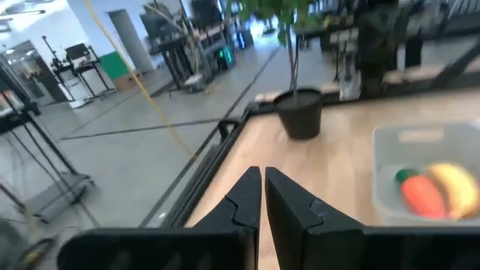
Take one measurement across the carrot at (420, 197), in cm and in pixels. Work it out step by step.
Physical size ≈ 4.3 cm
Opposite edges: (406, 204), (437, 190)
Apparent size = √((437 - 406)² + (204 - 190)²) = 34 px
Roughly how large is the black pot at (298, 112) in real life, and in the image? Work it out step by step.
Physical size ≈ 12.4 cm
Opposite edges: (297, 90), (297, 139)
Apparent size = 139 - 90 = 49 px
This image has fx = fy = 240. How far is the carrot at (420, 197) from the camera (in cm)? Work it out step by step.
Distance = focal length × physical size / apparent size = 240 × 4.3 / 34 = 30.4 cm
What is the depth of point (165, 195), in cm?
202.7
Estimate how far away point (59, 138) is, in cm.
449.4
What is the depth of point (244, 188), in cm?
8.2
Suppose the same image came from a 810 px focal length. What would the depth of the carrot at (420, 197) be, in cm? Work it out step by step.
Distance = focal length × physical size / apparent size = 810 × 4.3 / 34 = 102.4 cm
